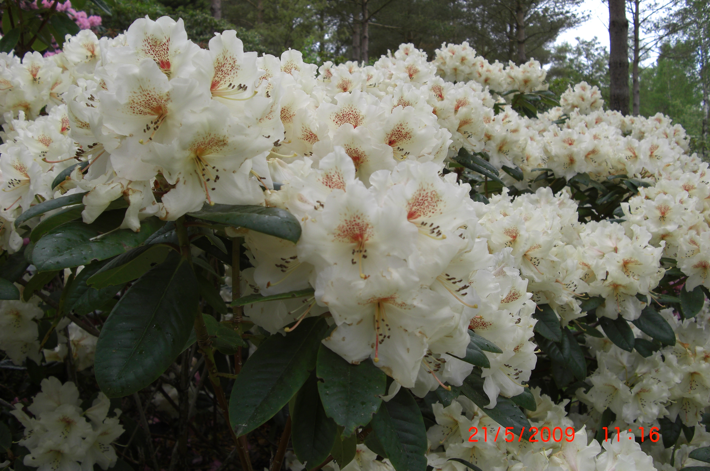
Input: Wider than 3 centimetres? I mean the dark green leaf at (146, 328).
Output: Yes.
Input: Depth of the dark green leaf at (146, 328) from the viewer? No need to be exact. Say it as you would aloud.
Output: Forty-three centimetres.
